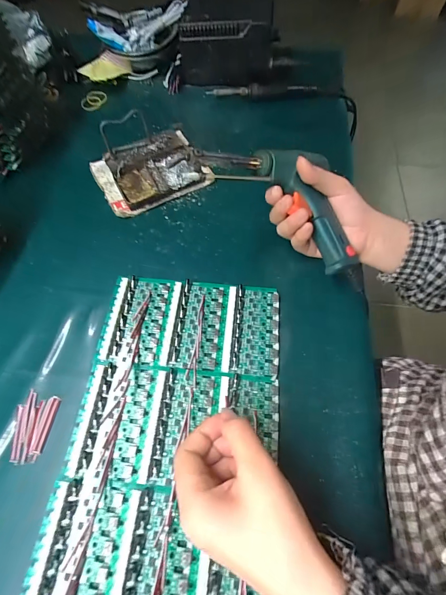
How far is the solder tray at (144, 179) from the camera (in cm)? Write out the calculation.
Opposite edges: (100, 189), (193, 150)
True span ~ 14.4 cm
Span in pixels = sqrt((193 - 100)**2 + (189 - 150)**2) = 101 px
Focal length ~ 290 px
Distance from the camera = focal length * true span / span in pixels = 290 * 14.4 / 101 = 41.3 cm
